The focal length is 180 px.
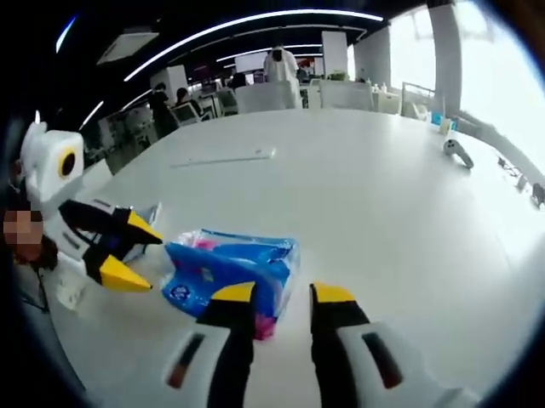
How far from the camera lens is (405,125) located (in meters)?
0.568

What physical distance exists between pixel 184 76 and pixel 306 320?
6214 mm

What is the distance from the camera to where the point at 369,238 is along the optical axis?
0.630 ft

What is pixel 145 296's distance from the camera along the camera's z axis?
0.152 meters

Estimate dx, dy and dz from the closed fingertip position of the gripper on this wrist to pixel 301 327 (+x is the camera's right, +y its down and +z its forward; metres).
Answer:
(0.008, 0.050, 0.001)

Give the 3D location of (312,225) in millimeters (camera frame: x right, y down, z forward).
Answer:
(41, 24, 219)

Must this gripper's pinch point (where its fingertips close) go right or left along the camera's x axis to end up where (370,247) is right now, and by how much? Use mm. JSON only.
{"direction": "right", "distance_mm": 92}

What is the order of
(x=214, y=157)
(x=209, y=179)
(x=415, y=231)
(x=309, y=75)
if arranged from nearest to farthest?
(x=415, y=231)
(x=209, y=179)
(x=214, y=157)
(x=309, y=75)

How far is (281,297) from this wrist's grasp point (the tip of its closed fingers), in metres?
0.024

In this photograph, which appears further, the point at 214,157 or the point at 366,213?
the point at 214,157

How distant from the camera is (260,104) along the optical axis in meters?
1.222

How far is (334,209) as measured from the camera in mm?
237

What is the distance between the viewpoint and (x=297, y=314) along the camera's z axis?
13.9 cm

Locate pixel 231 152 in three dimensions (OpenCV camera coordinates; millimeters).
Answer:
(-126, -140, 434)

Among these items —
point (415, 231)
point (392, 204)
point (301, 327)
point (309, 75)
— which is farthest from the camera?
point (309, 75)

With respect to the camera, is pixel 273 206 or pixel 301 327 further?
pixel 273 206

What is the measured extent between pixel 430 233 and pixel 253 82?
135.11 inches

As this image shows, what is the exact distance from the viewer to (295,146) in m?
0.415

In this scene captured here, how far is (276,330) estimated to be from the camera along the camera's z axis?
0.129 metres

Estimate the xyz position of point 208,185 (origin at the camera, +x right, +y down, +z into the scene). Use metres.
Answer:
(-0.138, -0.040, 0.322)

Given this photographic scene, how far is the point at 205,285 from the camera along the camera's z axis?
158 mm

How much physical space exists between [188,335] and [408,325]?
17.6cm

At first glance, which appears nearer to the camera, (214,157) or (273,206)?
(273,206)

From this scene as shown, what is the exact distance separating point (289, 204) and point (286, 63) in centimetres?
247.9

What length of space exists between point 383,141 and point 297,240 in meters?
0.412

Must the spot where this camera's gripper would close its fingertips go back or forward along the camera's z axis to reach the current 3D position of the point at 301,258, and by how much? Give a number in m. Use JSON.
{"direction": "forward", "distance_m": 0.057}

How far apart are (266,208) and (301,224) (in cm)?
5.9
